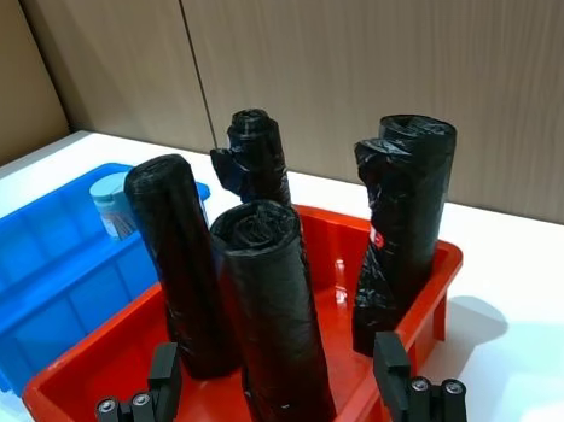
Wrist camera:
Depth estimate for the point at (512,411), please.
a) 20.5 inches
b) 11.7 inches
b
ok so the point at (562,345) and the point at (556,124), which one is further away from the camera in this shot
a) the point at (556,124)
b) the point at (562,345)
a
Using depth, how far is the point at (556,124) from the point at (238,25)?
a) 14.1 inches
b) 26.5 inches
a
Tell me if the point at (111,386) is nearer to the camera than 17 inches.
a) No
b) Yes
b
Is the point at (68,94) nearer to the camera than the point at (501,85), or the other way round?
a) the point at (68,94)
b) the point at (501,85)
b
